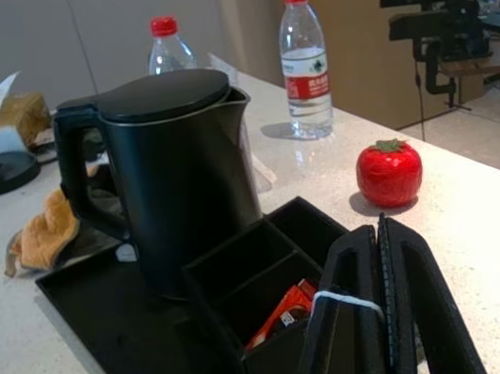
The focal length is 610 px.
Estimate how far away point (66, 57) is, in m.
2.23
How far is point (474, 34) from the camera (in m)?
1.31
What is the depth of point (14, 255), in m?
0.72
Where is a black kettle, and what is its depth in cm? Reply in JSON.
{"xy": [164, 119], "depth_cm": 50.0}
